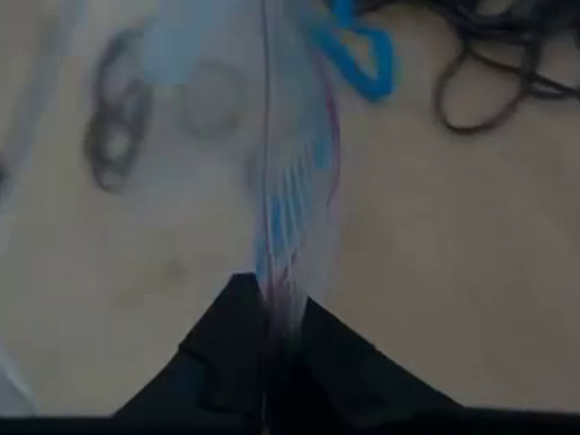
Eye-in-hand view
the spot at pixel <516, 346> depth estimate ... 20 centimeters
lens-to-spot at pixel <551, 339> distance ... 20 centimeters
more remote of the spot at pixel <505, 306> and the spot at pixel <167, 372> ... the spot at pixel <505, 306>
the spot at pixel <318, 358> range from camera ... 7 centimeters
